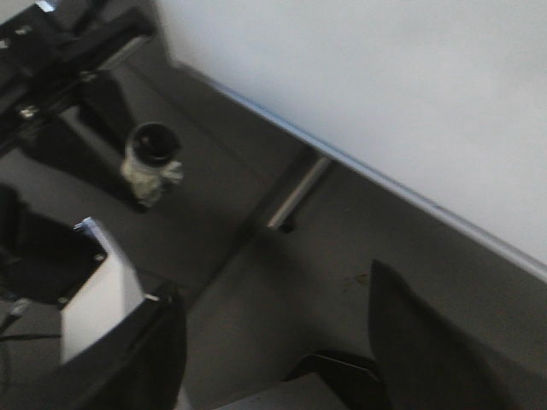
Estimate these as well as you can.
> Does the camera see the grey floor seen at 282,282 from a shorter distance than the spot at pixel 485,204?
No.
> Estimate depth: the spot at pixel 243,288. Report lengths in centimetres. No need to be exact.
125
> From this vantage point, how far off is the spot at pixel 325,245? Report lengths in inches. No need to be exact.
47
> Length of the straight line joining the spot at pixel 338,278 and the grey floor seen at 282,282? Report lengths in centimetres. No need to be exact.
16
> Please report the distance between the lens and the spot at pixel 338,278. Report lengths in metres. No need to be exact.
1.14
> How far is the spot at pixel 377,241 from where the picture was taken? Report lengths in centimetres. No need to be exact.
115
